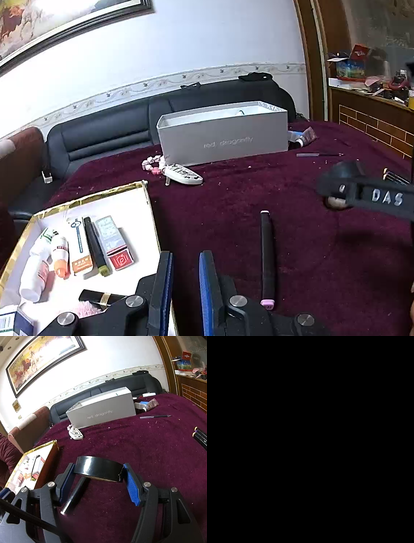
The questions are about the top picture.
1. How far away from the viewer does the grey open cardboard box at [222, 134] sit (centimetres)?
47.5 centimetres
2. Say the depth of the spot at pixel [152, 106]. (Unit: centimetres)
144.3 centimetres
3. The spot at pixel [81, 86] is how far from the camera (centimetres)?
146.1 centimetres
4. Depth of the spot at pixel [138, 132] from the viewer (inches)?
56.1 inches
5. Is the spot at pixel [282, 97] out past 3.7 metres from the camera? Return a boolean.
False
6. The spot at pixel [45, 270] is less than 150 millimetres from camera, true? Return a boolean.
False
